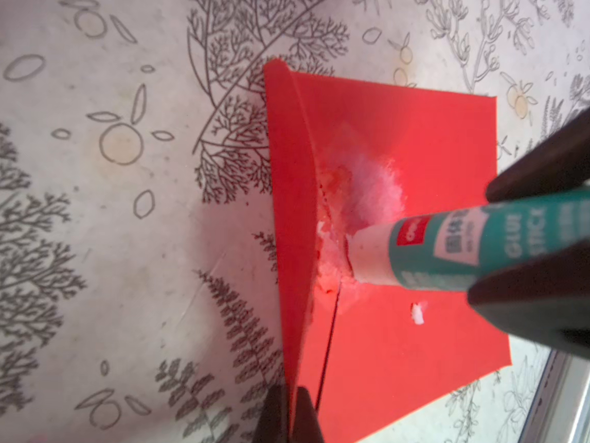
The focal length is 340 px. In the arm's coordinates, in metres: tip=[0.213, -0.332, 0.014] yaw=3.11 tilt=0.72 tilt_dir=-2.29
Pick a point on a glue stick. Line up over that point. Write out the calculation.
Glue stick: at (457, 239)
Spot straight below the gripper: (291, 392)
Error right in the picture ≈ 0.014 m
Error up in the picture ≈ 0.041 m
Picture right, in the arm's axes = (cos(yaw), sin(yaw)) = (cos(3.11), sin(3.11)) = (-1.000, 0.032)
Picture up, in the arm's axes = (-sin(yaw), cos(yaw)) = (-0.032, -1.000)
Move = error right × picture right + error up × picture up = 0.014 × (-1.000, 0.032) + 0.041 × (-0.032, -1.000) = (-0.015, -0.041) m
New position = tip + move = (0.213, -0.332) + (-0.015, -0.041) = (0.198, -0.373) m
Length of the move = √((-0.015)² + (-0.041)²) = 0.044 m
Lined up to begin with (within 0.02 m)? 0.044 ≥ 0.02, so no
